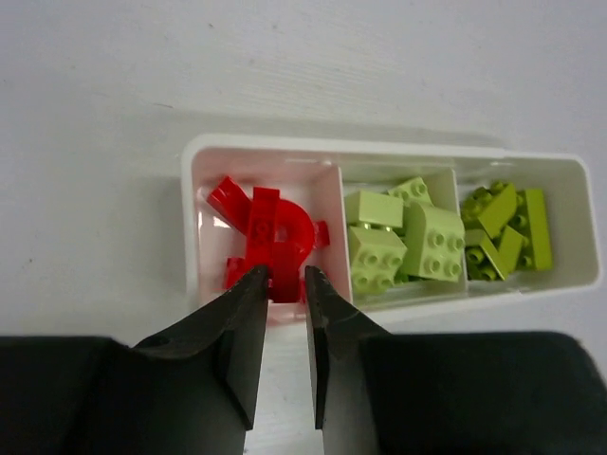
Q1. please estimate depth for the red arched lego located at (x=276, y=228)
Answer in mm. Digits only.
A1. 213

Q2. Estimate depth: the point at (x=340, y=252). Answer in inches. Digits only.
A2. 8.6

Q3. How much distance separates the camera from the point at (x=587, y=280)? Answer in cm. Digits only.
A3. 26.4

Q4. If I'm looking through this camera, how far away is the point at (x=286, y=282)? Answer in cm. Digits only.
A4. 15.1

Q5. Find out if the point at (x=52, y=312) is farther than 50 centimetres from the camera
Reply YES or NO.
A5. NO

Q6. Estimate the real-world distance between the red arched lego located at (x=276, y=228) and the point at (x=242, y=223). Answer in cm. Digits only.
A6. 2.2

